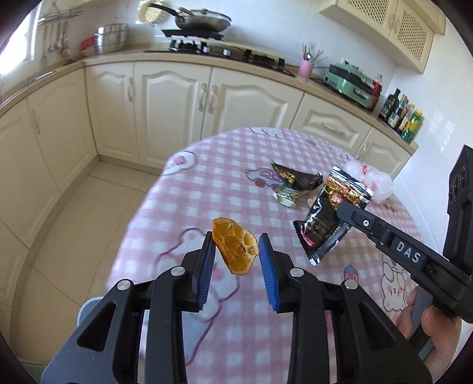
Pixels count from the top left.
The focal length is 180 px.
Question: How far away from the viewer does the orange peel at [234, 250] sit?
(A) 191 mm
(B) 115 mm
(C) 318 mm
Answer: (B) 115 mm

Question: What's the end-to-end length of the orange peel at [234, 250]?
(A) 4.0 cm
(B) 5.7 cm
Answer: (A) 4.0 cm

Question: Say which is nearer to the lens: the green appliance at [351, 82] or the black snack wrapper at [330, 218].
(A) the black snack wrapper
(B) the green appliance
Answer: (A) the black snack wrapper

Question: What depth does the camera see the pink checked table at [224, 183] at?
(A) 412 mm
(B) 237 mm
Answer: (B) 237 mm

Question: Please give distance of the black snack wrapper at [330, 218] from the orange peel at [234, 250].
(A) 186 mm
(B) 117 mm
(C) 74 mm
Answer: (B) 117 mm

